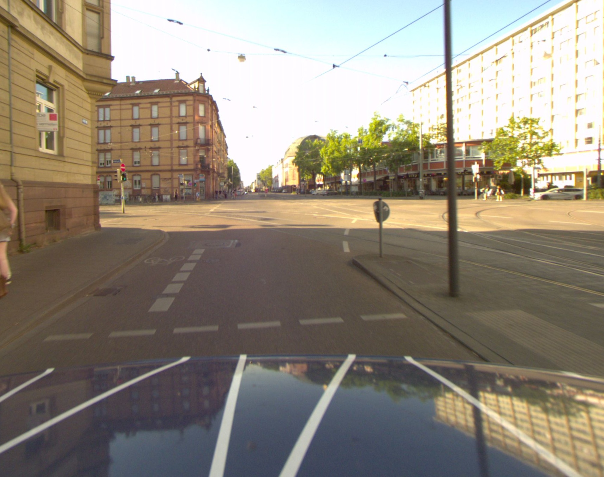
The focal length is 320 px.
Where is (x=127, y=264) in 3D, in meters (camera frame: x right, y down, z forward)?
(-3.96, 0.61, 6.82)

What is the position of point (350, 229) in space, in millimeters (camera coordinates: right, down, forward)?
(2059, -460, 15631)

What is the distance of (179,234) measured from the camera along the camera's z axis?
11.7m

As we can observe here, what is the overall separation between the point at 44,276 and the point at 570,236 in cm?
1837

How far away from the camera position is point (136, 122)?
1770 inches

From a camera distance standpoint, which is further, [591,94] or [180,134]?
[591,94]

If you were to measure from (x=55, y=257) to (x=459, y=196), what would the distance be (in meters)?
54.8

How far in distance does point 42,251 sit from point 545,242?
53.7 feet

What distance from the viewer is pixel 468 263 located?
8.98 m

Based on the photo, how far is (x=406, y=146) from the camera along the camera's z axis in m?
52.2

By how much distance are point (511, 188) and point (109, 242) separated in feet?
203

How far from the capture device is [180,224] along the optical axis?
14537mm

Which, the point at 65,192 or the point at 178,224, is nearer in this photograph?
the point at 65,192

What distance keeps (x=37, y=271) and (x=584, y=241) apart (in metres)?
17.5

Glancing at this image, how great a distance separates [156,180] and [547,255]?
156ft

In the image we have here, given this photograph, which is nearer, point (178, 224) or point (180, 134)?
point (178, 224)

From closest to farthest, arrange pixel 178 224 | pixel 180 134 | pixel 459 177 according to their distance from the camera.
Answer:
pixel 178 224 < pixel 180 134 < pixel 459 177

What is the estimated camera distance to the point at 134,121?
147ft

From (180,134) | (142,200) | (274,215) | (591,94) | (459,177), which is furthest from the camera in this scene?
(591,94)

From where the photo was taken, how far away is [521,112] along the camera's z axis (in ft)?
266

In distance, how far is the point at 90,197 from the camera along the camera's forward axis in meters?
10.1

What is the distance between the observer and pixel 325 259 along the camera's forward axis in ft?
28.6

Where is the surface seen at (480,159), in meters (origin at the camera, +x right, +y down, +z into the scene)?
(24.42, -11.47, 49.72)
